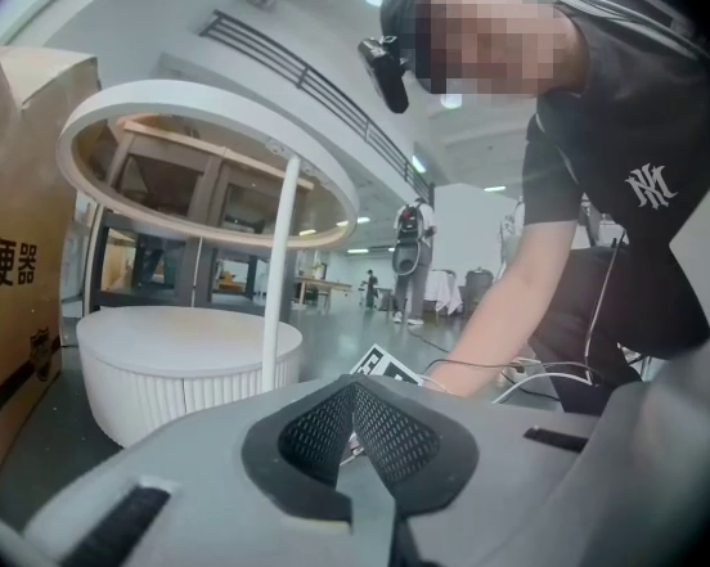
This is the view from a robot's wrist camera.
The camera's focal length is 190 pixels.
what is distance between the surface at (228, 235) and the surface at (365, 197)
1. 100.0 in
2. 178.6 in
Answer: 2.
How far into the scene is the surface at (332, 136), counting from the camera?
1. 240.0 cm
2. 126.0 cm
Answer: 1.
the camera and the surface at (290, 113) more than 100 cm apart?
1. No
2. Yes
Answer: 2.
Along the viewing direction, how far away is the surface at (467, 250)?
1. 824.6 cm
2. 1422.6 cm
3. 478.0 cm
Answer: 3.
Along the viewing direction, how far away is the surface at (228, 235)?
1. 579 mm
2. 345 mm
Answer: 1.
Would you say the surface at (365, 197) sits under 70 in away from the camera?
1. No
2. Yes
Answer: 1.
